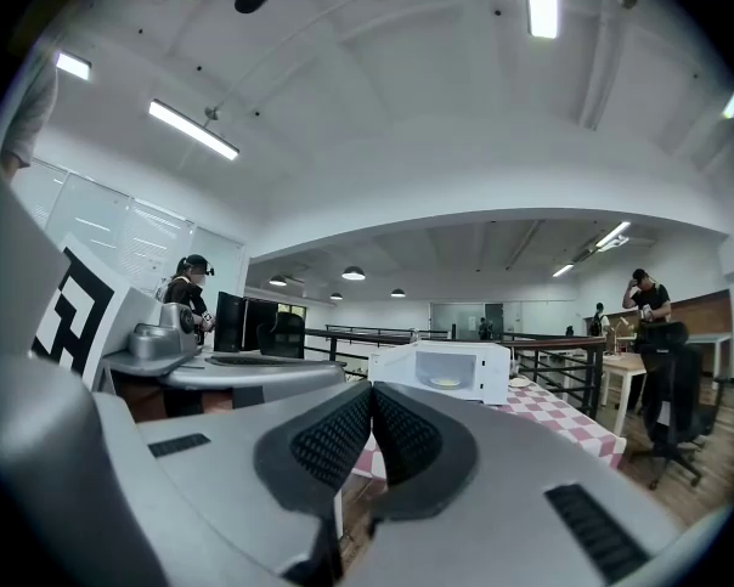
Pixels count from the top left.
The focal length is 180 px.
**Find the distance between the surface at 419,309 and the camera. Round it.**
525 centimeters

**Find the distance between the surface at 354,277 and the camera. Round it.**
400 centimeters

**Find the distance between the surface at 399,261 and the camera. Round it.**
523 centimeters

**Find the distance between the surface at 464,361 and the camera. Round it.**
77 centimeters

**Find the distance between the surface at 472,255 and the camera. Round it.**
445 centimeters

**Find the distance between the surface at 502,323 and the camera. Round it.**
453 centimeters

